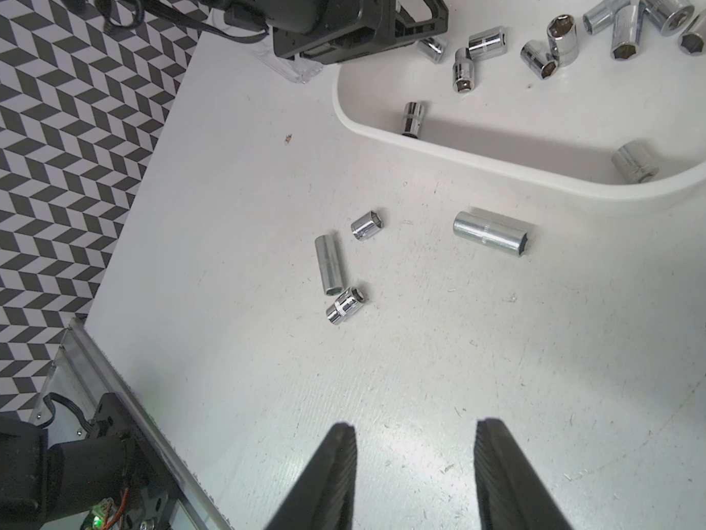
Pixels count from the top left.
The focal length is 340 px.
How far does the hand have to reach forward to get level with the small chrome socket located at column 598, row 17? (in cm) The small chrome socket located at column 598, row 17: 19.2 cm.
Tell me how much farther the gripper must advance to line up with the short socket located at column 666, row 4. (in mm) Something like 167 mm.
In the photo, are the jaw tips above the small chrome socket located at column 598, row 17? No.
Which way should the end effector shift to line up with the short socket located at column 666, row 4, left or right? The answer is right.
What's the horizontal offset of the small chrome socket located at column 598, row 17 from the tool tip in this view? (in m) About 0.129 m to the right, I think.
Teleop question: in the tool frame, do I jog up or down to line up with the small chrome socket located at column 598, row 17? It's up.
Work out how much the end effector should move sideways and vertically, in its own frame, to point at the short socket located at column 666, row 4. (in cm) The gripper should go 15.3 cm to the right and 11.0 cm up.
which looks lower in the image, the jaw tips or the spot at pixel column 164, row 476 In the image, the spot at pixel column 164, row 476 appears lower than the jaw tips.
